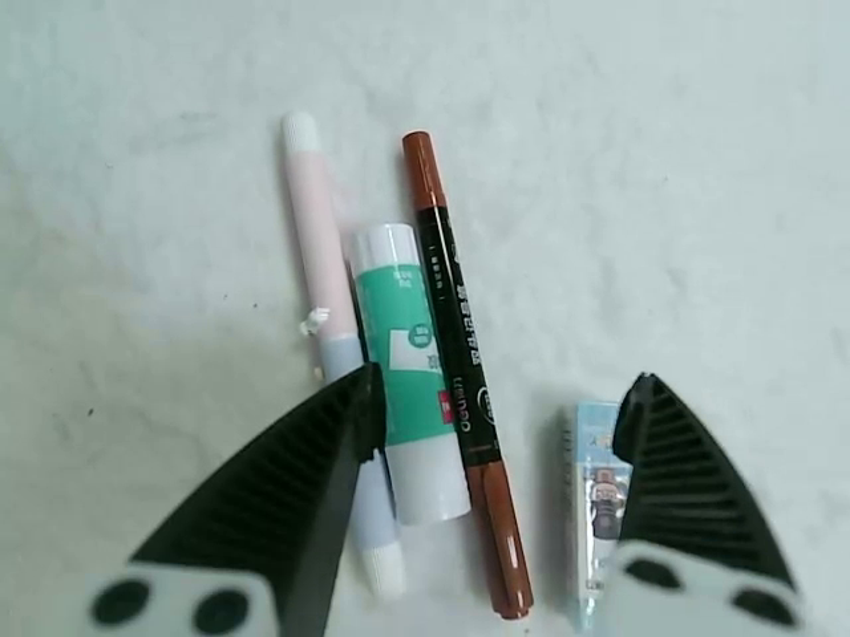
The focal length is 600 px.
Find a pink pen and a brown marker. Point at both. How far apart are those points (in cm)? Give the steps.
Pink pen: at (312, 254), depth ≈ 18.3 cm
Brown marker: at (449, 333), depth ≈ 17.5 cm
Offset in the image plane ≈ 4.8 cm
Depth offset = 18.3 − 17.5 = 0.8 cm
Straight-line distance = √(offset in the image plane² + depth offset²) = √(4.8² + 0.8²) = 4.9 cm
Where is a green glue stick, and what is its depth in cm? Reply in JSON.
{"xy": [403, 358], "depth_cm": 16.7}
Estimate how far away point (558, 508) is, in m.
0.175
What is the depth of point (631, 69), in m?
0.203
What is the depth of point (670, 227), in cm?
19.2
